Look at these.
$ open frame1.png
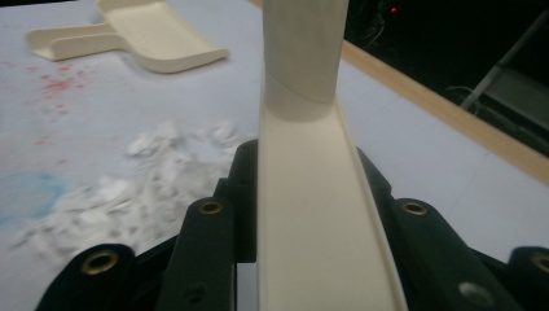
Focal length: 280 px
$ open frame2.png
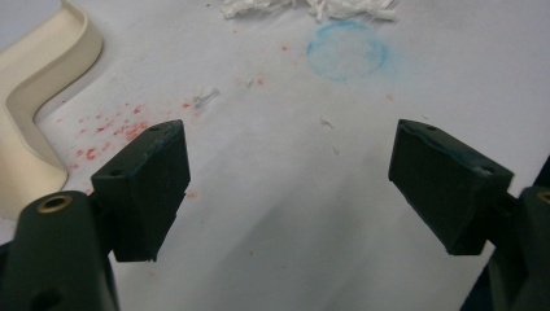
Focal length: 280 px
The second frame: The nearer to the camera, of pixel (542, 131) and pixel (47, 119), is pixel (542, 131).
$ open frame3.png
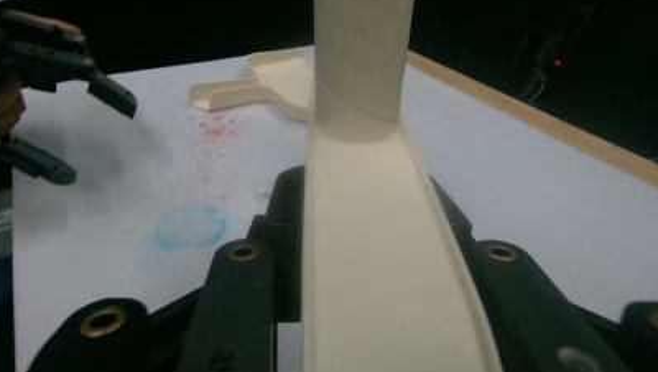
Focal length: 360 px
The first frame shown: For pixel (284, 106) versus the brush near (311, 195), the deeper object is pixel (284, 106).
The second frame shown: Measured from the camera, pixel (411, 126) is 9.1 cm away.
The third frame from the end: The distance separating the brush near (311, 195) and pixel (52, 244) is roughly 18.3 cm.
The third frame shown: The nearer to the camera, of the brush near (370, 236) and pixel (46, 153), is the brush near (370, 236).
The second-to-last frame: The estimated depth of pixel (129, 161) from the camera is 7.7 cm.
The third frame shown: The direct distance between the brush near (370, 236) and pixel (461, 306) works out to 2.2 cm.
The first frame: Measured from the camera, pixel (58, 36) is 29.8 cm away.
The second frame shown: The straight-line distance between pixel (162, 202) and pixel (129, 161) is 1.7 cm.
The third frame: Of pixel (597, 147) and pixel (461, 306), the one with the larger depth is pixel (597, 147).
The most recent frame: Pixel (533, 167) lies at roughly 35.2 cm from the camera.
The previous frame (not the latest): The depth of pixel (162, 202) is 8.7 cm.
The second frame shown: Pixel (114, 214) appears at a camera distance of 7.4 cm.
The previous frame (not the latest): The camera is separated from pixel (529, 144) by 11.8 cm.
